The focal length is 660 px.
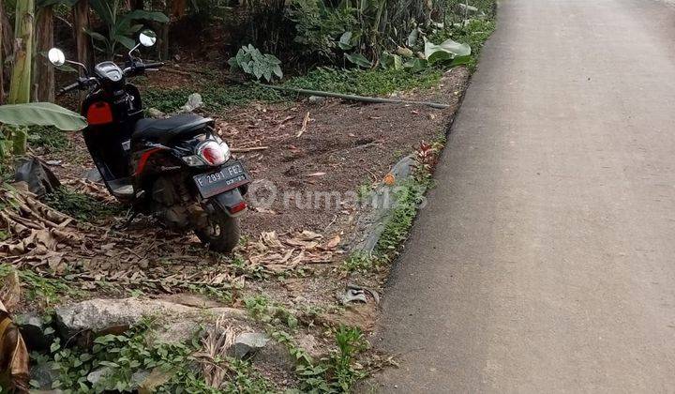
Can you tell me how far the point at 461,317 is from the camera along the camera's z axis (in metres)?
3.71

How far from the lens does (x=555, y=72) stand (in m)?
8.75

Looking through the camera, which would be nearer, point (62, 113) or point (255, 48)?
point (62, 113)

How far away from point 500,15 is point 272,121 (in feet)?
24.1

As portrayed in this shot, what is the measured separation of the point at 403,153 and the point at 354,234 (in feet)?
4.98

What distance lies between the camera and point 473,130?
6676 mm

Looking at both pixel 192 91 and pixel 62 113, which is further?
pixel 192 91

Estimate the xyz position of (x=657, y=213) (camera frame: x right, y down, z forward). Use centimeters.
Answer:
(234, 12, 480)

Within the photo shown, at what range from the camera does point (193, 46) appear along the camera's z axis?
10.7 meters

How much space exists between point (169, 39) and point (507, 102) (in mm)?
5845

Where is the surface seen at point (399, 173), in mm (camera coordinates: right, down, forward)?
(526, -202, 5551)

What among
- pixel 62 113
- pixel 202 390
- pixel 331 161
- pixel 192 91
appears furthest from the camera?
pixel 192 91

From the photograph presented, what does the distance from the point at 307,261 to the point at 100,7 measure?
5.47m

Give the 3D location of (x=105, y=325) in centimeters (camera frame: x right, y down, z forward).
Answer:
(-117, 65, 331)

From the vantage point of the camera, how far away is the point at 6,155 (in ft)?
16.8

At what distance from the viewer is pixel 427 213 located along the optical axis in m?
5.03

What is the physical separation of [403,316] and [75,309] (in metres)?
1.77

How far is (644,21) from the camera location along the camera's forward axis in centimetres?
1196

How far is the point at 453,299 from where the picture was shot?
389 centimetres

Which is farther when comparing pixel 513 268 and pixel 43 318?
pixel 513 268

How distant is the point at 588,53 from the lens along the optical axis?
9789mm

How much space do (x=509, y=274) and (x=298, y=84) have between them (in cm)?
539

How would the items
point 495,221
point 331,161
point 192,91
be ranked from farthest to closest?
1. point 192,91
2. point 331,161
3. point 495,221
